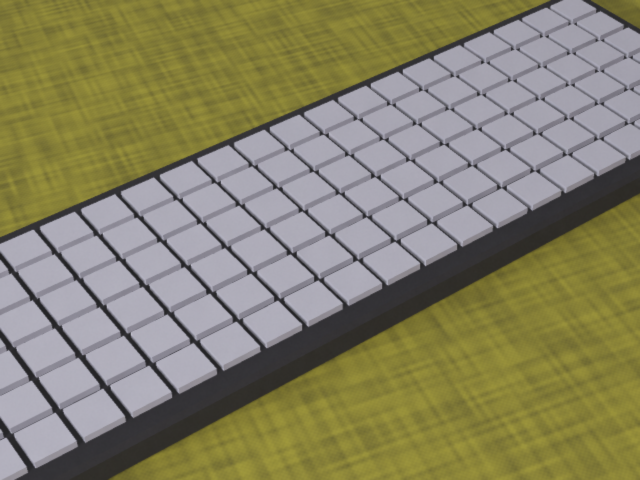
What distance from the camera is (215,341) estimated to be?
1.584ft

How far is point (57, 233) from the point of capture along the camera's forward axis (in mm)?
531

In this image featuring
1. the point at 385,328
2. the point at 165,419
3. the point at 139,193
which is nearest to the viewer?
the point at 165,419

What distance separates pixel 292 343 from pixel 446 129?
0.475 ft

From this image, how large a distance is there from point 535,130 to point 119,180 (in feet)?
0.616

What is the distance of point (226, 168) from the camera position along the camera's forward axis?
56.1cm

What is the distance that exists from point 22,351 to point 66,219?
76mm

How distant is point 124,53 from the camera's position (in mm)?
662

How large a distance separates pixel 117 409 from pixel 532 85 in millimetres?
259

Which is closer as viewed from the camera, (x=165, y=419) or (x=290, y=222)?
(x=165, y=419)

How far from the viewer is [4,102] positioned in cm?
63.1

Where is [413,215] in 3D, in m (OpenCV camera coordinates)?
(0.039, -0.010, 0.535)

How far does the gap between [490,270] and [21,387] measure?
0.191 metres

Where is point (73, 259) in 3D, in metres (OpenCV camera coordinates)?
(-0.099, 0.008, 0.519)

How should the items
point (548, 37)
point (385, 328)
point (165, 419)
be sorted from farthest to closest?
1. point (548, 37)
2. point (385, 328)
3. point (165, 419)

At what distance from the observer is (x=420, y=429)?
0.471m

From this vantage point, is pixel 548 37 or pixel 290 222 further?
pixel 548 37

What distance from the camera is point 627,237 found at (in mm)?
548

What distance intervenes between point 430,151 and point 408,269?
0.077 meters

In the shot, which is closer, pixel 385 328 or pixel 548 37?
pixel 385 328

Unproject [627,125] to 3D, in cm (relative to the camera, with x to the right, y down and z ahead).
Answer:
(13.7, -5.1, 57.9)

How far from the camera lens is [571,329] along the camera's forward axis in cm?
50.8

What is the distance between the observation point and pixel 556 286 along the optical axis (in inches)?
20.71
